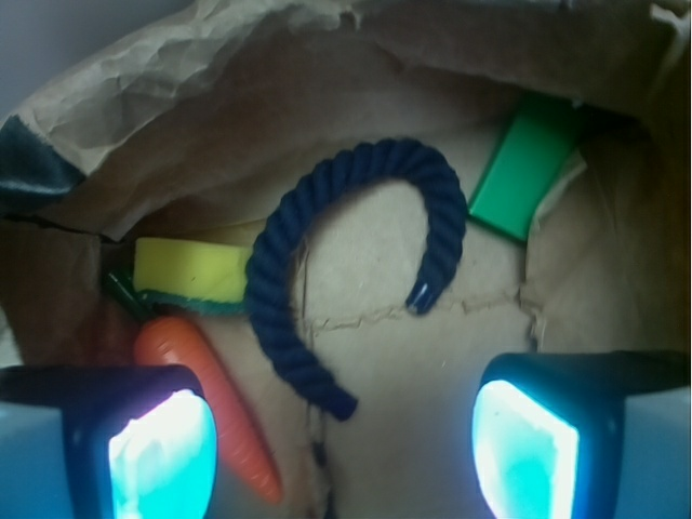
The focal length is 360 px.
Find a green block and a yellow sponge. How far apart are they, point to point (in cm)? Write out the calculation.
Green block: pixel (524, 169), depth: about 15.5 cm
Yellow sponge: pixel (189, 271), depth: about 14.6 cm
Difference in the image plane: about 15.2 cm
Depth difference = 15.5 - 14.6 = 0.9 cm
Straight-line distance = sqrt(difference in the image plane^2 + depth difference^2) = sqrt(15.2^2 + 0.9^2) = 15.2 cm
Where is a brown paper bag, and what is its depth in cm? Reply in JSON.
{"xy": [215, 66], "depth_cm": 9.1}
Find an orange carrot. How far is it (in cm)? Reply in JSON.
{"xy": [234, 424], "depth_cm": 15.3}
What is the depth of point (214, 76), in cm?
9.3
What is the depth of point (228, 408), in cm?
15.5
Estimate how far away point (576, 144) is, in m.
0.151
